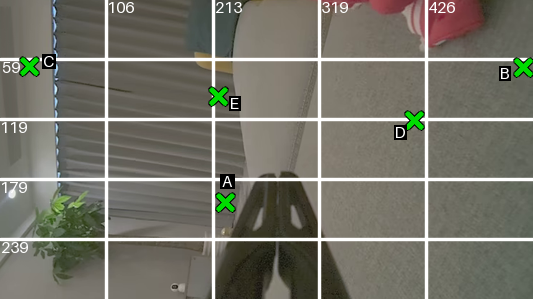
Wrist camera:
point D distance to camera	0.2 m
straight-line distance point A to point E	1.3 m
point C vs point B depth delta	3.3 m
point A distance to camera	4.3 m
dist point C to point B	4.1 m
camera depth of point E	3.9 m
